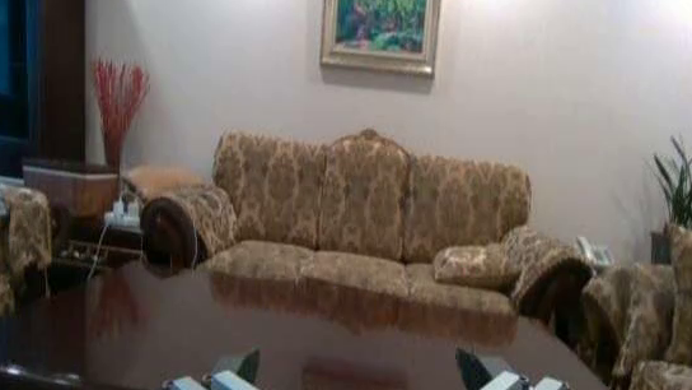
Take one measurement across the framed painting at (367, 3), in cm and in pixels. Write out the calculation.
True size ≈ 76.3 cm
Endpoints: (325, 1), (439, 9)
Size in pixels = √((439 − 325)² + (9 − 1)²) = 114 px
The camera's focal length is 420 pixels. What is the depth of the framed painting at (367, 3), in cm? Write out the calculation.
Distance = focal length × true size ÷ size in pixels = 420 × 76.3 ÷ 114 = 281.1 cm
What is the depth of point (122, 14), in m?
3.001
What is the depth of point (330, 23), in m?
2.818
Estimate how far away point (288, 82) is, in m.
2.906
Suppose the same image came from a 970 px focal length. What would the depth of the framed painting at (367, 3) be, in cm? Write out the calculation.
Distance = focal length × true size ÷ size in pixels = 970 × 76.3 ÷ 114 = 649.2 cm
